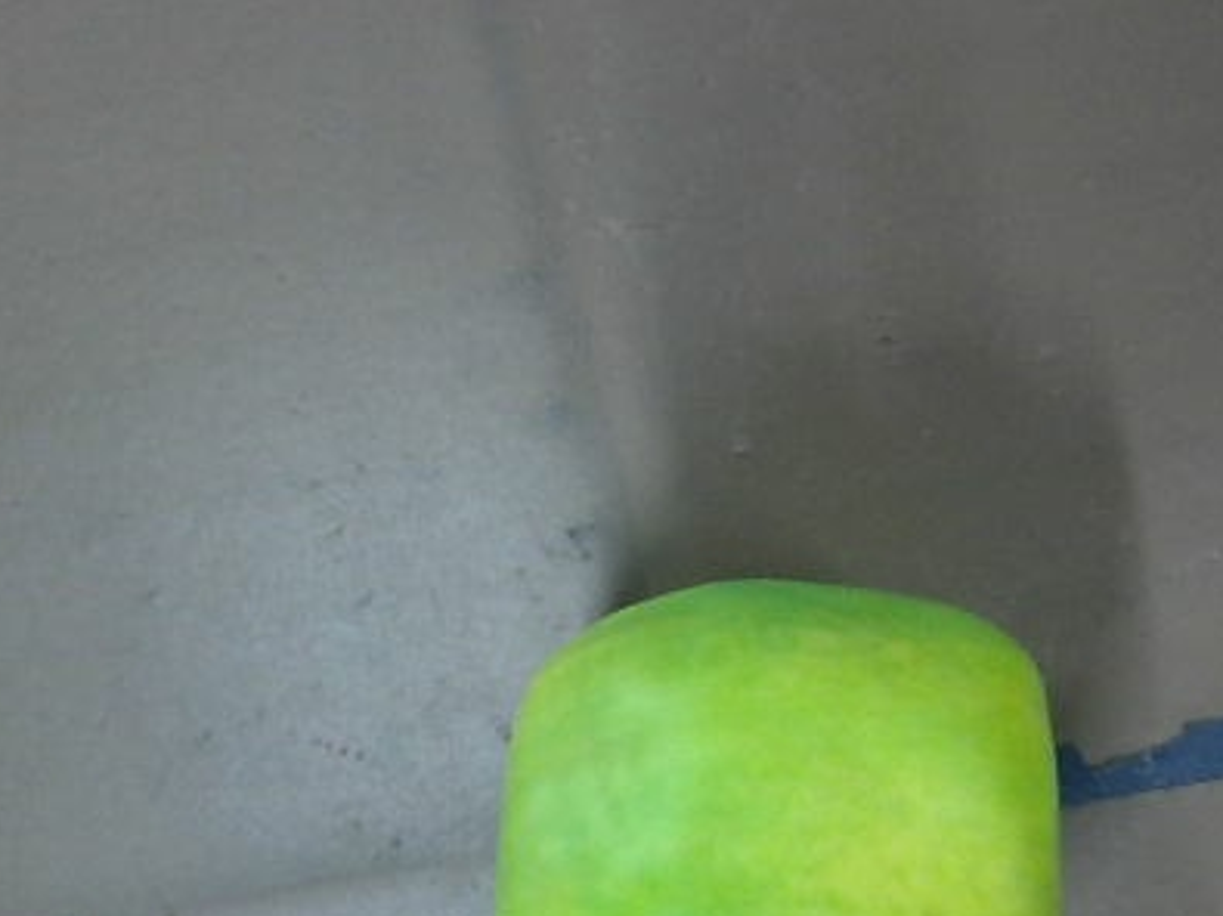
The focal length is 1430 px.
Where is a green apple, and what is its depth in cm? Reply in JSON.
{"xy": [778, 886], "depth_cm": 16.0}
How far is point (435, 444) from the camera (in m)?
0.21
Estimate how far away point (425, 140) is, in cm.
20.2
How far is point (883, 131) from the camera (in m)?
0.20
